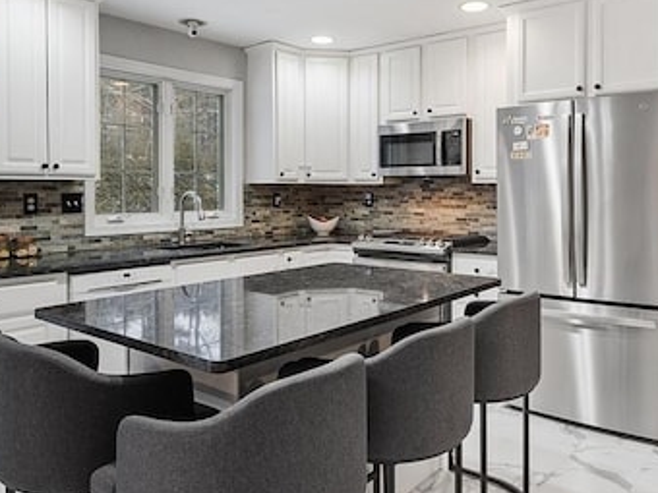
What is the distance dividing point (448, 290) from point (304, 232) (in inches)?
120

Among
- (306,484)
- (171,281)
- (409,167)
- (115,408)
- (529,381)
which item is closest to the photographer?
(306,484)

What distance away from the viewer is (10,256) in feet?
11.1

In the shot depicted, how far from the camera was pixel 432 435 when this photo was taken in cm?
172

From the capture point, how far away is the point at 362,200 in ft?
17.3

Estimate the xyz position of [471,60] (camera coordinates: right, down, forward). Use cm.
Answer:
(100, -130, 418)

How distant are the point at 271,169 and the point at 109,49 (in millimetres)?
1398

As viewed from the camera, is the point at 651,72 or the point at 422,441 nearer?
the point at 422,441

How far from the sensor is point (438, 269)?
4024 millimetres

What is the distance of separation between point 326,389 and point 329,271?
4.91 ft

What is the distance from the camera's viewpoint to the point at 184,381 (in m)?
1.80

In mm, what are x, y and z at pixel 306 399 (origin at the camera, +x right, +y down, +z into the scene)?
(-43, 299, 1260)

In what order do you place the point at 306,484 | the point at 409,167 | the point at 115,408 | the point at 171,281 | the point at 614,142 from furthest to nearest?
the point at 409,167 > the point at 171,281 > the point at 614,142 > the point at 115,408 > the point at 306,484

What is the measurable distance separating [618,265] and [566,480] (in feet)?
3.54

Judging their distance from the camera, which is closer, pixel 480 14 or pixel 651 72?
pixel 651 72

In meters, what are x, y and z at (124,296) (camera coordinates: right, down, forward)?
(-0.72, 0.17, 2.22)

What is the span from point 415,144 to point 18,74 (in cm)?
259

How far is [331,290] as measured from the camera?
2.30 m

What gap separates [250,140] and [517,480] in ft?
10.0

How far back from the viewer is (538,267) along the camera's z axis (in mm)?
3414

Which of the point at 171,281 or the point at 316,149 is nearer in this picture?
the point at 171,281

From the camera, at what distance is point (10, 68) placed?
122 inches

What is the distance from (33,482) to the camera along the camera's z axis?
1602 mm
